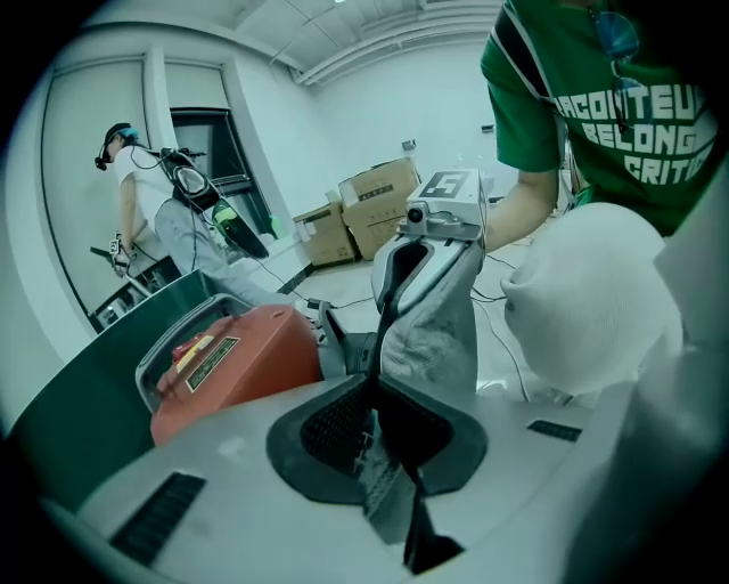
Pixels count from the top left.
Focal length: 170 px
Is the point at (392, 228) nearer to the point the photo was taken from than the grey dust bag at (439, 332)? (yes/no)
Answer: no
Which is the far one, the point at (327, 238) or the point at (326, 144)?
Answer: Looks like the point at (326, 144).
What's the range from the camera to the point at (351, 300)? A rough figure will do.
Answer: About 101 cm from the camera.
